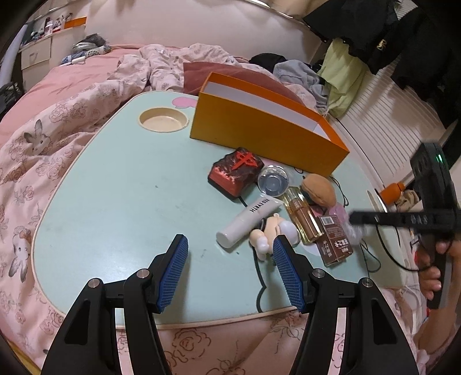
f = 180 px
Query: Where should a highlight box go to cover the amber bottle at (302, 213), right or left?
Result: Right
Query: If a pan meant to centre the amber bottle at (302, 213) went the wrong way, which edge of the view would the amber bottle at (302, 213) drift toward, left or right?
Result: Right
